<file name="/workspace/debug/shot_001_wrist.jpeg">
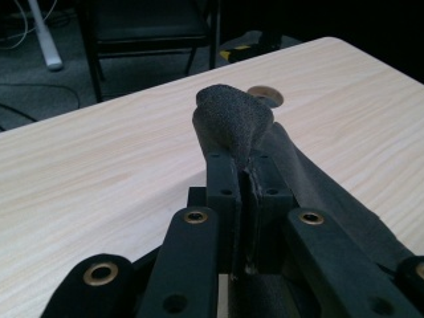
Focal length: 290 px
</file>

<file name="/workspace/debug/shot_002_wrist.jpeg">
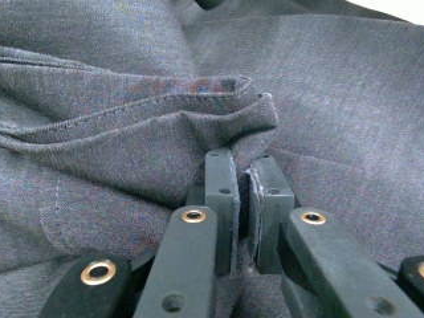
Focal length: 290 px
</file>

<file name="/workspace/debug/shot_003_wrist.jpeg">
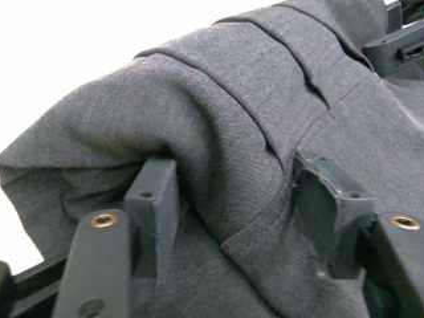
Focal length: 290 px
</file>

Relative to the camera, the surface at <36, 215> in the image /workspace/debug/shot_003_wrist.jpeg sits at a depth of 10.4 cm.
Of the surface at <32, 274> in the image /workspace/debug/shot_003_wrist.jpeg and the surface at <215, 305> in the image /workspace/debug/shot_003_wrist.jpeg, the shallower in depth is the surface at <32, 274> in the image /workspace/debug/shot_003_wrist.jpeg.
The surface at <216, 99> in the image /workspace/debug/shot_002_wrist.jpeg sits 9.8 cm from the camera.
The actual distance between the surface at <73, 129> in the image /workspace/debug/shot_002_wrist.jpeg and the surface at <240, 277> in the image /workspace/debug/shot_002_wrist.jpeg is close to 7.5 cm.
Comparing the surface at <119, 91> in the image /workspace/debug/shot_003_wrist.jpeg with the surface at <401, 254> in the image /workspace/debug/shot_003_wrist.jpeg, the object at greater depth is the surface at <119, 91> in the image /workspace/debug/shot_003_wrist.jpeg.
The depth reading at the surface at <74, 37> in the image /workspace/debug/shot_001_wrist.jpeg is 168.5 cm.
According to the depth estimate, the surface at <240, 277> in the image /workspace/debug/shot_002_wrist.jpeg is 9.3 cm from the camera.
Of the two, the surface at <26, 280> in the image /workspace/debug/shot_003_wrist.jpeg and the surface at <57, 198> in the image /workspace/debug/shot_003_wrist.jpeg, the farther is the surface at <57, 198> in the image /workspace/debug/shot_003_wrist.jpeg.
